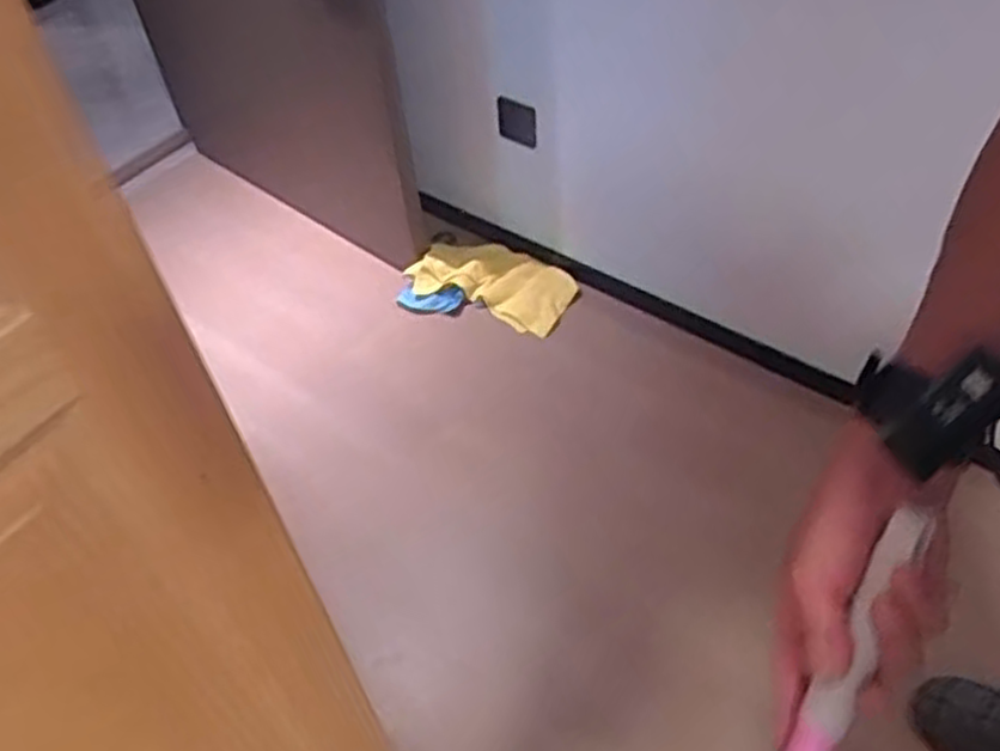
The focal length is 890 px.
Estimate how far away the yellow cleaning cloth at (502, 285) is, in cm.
190.9
